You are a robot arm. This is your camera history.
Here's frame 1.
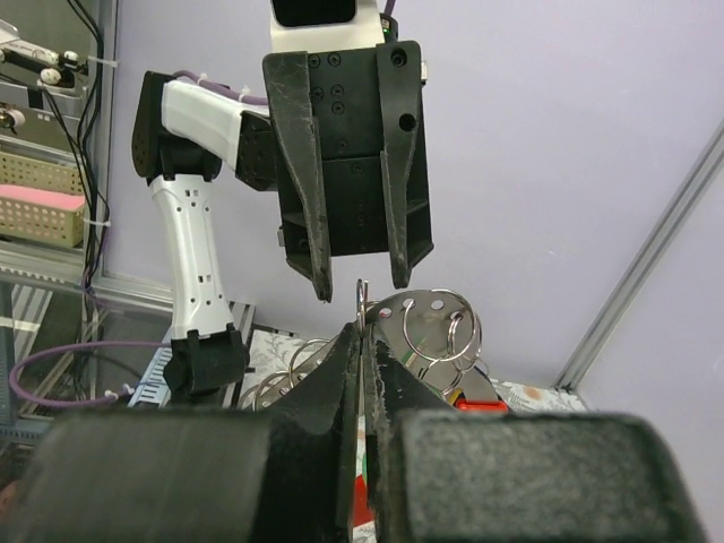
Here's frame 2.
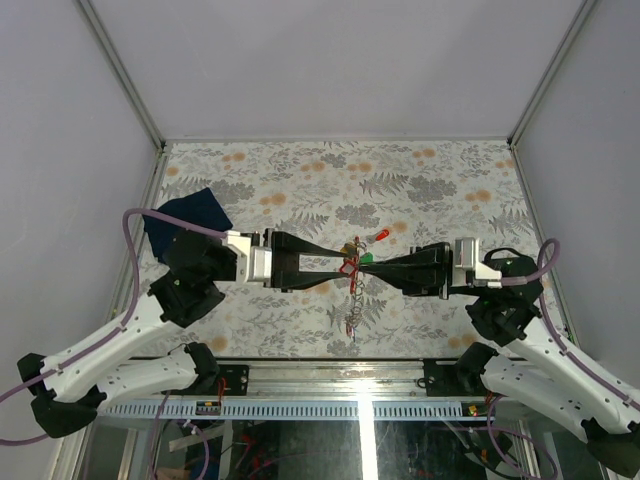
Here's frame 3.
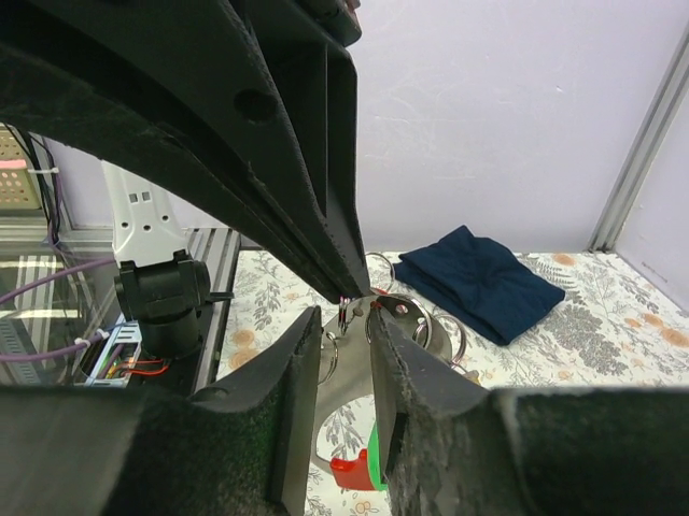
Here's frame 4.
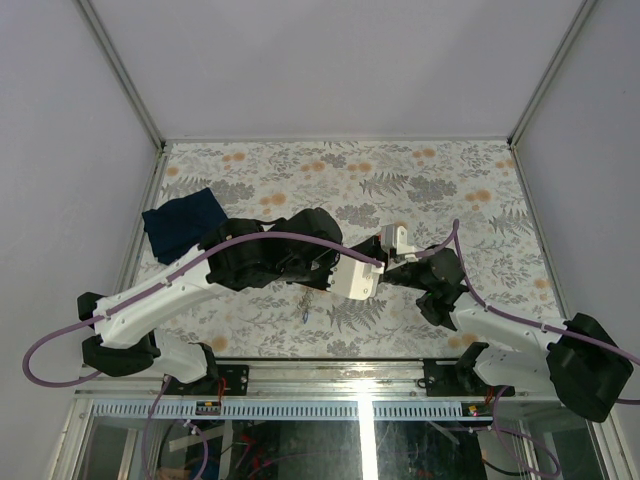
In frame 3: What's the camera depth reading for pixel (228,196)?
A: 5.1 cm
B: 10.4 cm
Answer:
B
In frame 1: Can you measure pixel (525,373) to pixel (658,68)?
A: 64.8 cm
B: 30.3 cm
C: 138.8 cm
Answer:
A
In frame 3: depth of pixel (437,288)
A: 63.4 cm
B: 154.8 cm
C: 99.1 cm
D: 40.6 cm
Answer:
A
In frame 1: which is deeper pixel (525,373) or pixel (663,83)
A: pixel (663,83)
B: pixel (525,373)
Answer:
B
